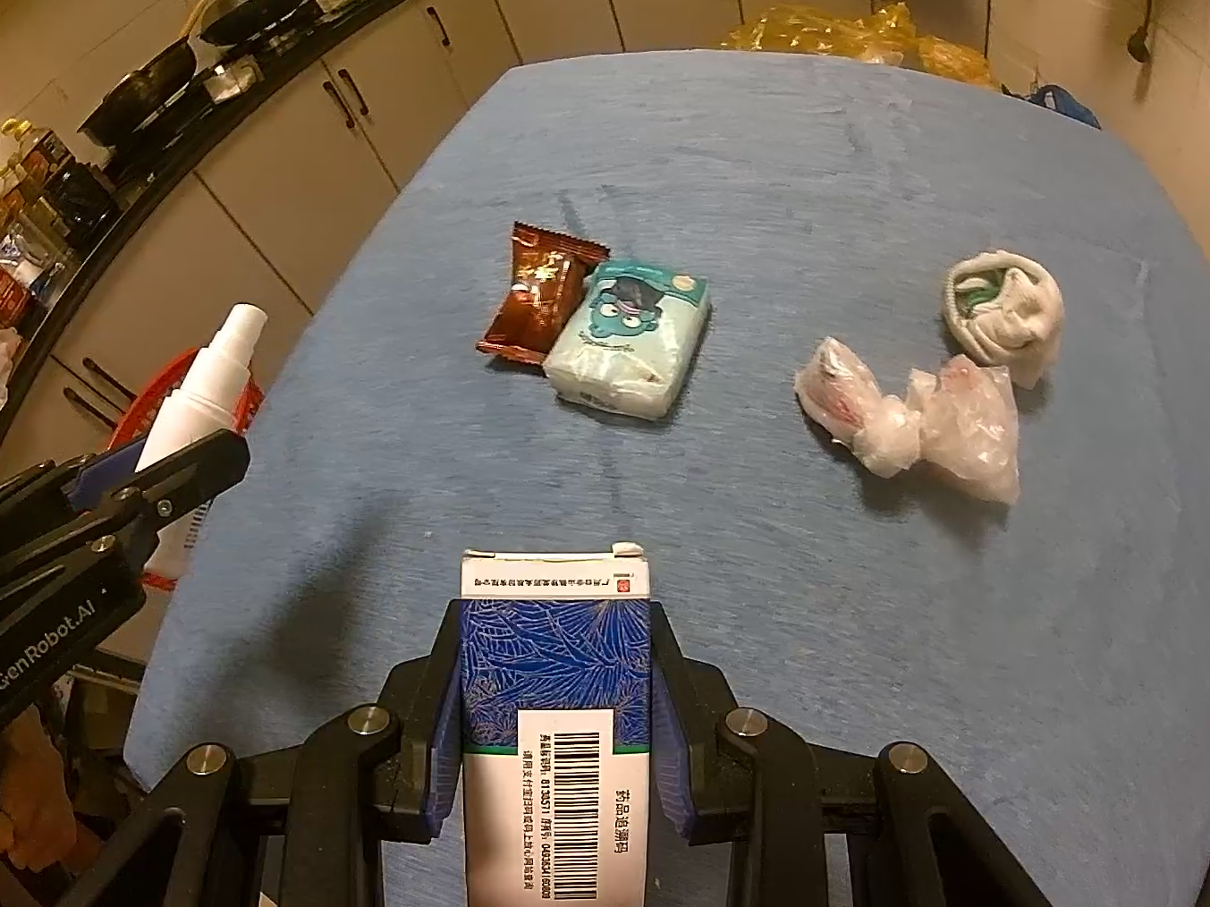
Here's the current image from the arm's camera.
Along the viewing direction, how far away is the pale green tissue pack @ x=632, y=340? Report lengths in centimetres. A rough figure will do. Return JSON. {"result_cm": 23}
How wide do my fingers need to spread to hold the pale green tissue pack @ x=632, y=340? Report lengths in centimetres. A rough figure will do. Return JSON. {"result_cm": 6}
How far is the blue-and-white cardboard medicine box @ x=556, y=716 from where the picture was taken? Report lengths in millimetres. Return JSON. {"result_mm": 92}
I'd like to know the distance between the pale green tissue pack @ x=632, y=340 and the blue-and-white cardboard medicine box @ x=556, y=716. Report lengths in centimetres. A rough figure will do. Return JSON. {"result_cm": 17}
